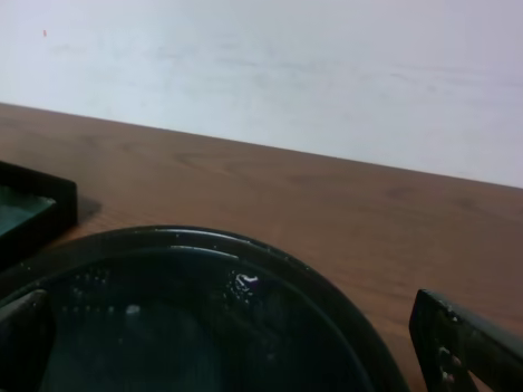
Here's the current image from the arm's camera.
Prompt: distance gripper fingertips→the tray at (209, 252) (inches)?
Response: 11.0 in

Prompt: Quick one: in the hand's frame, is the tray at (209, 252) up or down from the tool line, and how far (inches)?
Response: down: 5.6 in

